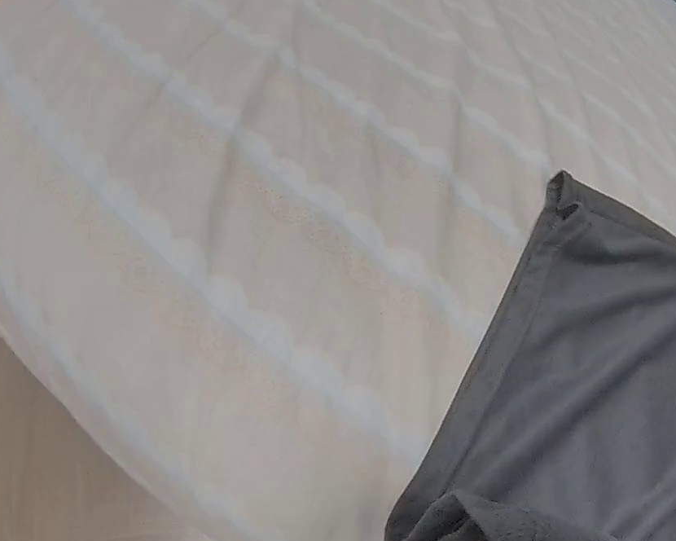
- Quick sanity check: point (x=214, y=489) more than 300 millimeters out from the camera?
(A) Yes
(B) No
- B
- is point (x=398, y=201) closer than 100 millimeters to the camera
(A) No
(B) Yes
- A
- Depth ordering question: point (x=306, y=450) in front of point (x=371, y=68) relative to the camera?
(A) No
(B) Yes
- B
